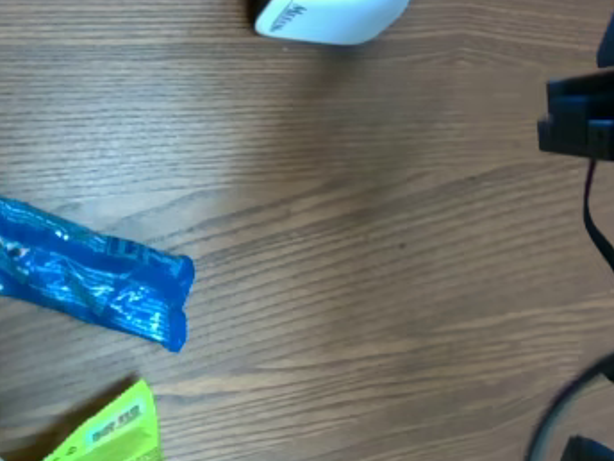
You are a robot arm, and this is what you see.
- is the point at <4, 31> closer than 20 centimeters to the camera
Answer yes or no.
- No.
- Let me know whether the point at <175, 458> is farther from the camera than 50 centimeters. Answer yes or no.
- No.
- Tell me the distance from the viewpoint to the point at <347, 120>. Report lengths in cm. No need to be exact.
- Approx. 42 centimeters.
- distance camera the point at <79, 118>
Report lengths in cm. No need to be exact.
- Approx. 33 centimeters.
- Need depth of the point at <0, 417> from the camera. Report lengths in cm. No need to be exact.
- Approx. 31 centimeters.
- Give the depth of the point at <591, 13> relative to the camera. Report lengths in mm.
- Approx. 534 millimeters.
